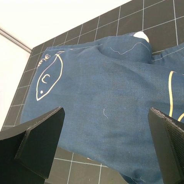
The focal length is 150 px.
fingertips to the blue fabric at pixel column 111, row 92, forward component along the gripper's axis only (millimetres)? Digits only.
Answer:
143
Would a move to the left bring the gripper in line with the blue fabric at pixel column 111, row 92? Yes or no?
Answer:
no
